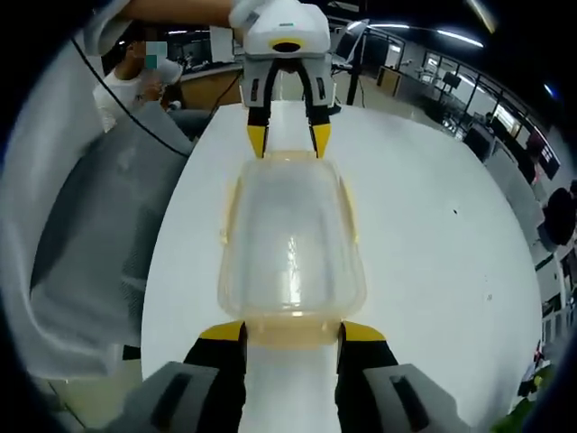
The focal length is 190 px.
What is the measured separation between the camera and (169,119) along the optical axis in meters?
0.310

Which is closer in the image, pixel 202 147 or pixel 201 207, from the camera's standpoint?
pixel 201 207

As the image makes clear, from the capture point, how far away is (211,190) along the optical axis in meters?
0.305

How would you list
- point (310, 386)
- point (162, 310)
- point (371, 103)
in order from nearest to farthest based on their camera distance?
point (310, 386) → point (162, 310) → point (371, 103)

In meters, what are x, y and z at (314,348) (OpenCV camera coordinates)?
(0.028, 0.134, 0.184)

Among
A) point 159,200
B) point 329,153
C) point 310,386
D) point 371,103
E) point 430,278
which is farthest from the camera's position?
point 371,103

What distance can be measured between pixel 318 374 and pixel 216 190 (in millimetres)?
310

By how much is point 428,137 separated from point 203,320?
0.837 meters

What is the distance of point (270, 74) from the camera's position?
6.11 inches

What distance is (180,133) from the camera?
0.352 m

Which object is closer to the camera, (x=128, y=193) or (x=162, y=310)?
(x=162, y=310)

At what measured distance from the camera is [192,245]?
0.811 ft

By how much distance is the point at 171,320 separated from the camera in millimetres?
188

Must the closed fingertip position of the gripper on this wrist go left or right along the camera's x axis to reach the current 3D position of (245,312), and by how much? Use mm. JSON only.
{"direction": "left", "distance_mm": 51}

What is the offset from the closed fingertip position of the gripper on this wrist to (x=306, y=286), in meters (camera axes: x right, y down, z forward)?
(0.005, -0.002, 0.046)

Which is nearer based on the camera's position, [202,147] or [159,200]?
[159,200]

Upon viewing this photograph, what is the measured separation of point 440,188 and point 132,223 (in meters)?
0.648

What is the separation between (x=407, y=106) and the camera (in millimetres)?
2966

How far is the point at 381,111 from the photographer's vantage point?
245.1 centimetres

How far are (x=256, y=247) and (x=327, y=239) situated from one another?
7.8 centimetres

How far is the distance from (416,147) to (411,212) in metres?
0.303

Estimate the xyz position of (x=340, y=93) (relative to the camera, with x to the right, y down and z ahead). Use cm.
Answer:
(84.1, -226.1, 247.0)

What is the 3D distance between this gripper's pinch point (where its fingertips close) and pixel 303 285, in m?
0.046

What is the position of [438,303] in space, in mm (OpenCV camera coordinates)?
(227, 112, 208)

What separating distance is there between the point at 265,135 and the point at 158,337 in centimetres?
28.7

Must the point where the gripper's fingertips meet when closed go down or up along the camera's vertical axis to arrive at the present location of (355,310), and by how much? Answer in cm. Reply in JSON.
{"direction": "down", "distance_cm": 4.2}

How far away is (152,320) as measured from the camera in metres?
0.183
